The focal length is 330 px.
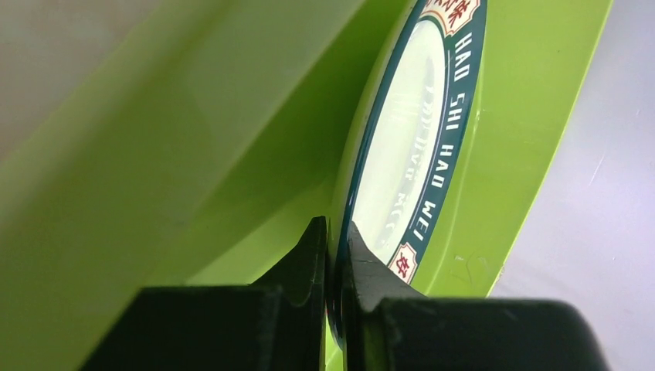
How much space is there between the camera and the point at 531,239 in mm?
342

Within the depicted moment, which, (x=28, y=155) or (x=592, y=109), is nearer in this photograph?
(x=28, y=155)

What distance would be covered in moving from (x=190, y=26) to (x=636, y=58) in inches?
10.40

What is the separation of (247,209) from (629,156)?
0.278 metres

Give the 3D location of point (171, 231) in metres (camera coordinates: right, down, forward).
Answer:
(-0.055, 0.016, 0.113)

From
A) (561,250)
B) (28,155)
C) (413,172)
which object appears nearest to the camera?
(28,155)

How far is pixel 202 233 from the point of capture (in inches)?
4.85

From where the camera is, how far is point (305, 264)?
0.094 meters

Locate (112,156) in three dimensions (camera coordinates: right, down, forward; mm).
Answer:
(-61, -8, 91)

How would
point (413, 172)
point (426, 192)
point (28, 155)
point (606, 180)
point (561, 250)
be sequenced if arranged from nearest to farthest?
1. point (28, 155)
2. point (413, 172)
3. point (426, 192)
4. point (606, 180)
5. point (561, 250)

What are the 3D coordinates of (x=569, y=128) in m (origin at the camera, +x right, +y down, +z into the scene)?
(0.186, -0.045, 0.259)

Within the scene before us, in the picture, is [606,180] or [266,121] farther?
[606,180]

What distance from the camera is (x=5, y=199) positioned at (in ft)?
0.255

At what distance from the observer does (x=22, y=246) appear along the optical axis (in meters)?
0.082

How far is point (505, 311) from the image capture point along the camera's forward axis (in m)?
0.032

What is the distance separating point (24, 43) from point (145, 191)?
0.045 m

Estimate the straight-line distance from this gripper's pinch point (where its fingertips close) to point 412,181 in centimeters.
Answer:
8.6

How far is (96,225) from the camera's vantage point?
94 millimetres

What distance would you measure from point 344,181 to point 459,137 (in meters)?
0.168

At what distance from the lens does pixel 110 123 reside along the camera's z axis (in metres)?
0.088

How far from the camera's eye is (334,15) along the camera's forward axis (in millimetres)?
135

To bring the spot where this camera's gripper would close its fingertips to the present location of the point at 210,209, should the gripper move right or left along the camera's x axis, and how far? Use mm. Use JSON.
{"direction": "left", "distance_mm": 45}

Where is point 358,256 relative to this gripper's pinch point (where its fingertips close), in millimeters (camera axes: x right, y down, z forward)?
(8, 1, -51)

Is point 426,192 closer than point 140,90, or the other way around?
point 140,90

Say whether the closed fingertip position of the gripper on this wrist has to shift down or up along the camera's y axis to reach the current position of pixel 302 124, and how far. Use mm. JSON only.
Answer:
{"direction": "up", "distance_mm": 46}

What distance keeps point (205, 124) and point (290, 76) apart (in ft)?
0.130
